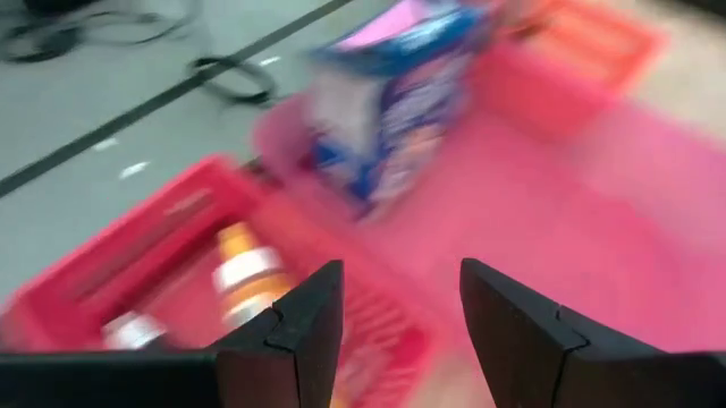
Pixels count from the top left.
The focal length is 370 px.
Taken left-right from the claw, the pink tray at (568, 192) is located 0.14 metres right.
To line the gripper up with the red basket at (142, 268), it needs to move 0.13 metres left.
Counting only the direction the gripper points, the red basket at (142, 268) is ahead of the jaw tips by 0.07 metres.
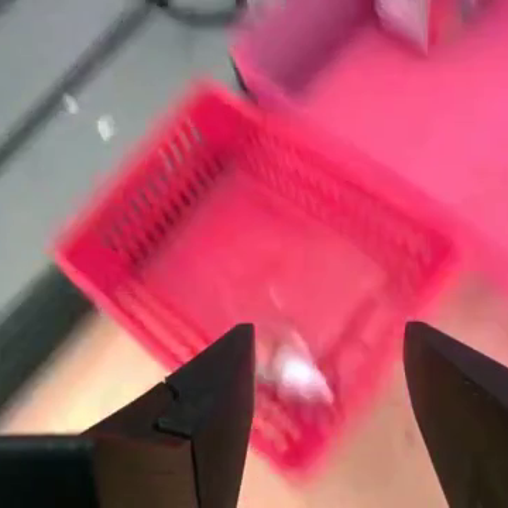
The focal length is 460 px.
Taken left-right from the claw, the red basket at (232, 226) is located 0.04 metres left.
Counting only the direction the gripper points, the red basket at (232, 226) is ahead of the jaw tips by 0.15 metres.
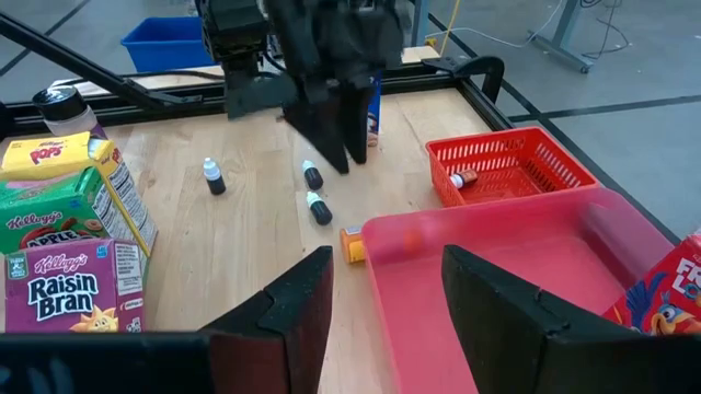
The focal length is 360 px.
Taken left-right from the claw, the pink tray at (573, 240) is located 0.22 metres right.
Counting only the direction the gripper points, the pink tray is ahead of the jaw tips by 0.24 metres.
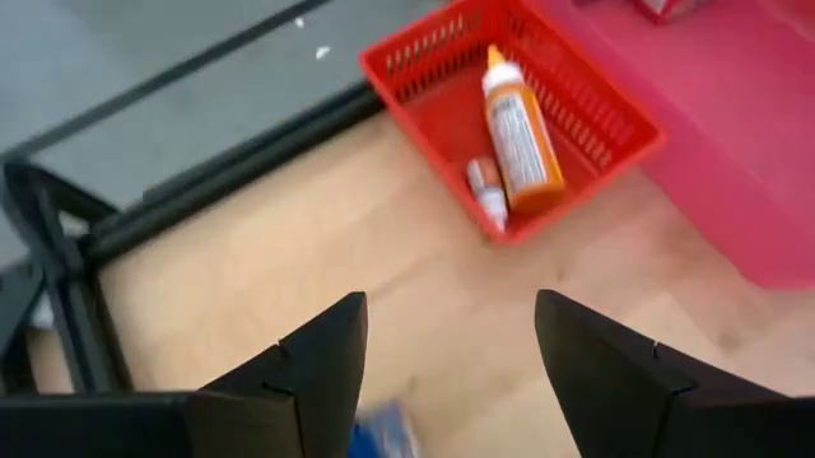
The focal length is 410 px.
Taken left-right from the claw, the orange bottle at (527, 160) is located 0.06 metres right.
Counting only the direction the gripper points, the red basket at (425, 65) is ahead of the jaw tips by 0.21 metres.
